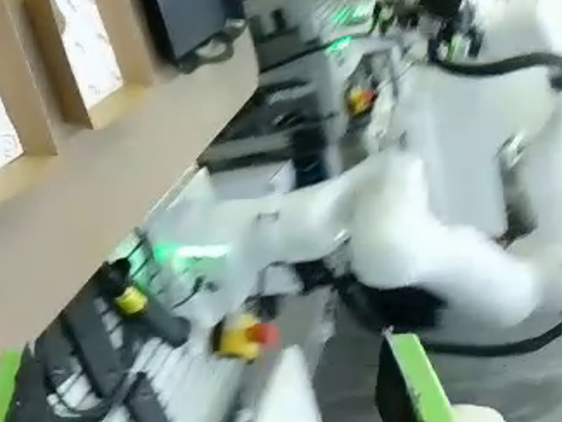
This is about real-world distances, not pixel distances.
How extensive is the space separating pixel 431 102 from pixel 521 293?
177.9 cm

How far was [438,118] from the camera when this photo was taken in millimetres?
2537

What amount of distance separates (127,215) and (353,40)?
2032 millimetres

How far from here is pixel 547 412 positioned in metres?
3.06

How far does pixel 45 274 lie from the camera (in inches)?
19.12

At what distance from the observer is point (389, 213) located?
2.915ft

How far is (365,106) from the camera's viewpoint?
2.66 meters

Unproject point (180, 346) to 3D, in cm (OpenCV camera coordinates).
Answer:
(-15.8, 22.0, 98.1)

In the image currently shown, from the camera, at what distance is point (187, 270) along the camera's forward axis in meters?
0.97

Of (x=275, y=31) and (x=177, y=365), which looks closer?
(x=177, y=365)

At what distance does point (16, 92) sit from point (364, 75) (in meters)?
2.30

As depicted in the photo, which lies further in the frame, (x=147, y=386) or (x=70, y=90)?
(x=147, y=386)

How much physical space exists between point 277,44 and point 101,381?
1.73 m

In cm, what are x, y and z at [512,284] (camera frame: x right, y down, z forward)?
(34.3, 11.3, 88.3)

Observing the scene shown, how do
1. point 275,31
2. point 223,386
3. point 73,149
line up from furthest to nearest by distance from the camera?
point 275,31 → point 223,386 → point 73,149

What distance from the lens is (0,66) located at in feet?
1.45

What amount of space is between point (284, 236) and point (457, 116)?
175.4 centimetres

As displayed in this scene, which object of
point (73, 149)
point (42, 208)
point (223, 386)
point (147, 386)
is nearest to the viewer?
point (42, 208)

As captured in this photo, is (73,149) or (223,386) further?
(223,386)

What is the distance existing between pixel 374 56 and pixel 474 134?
1.885ft

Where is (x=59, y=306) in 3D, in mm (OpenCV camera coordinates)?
(-183, 83, 498)

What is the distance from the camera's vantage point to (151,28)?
2.279 ft

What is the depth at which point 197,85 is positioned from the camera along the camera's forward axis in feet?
2.65
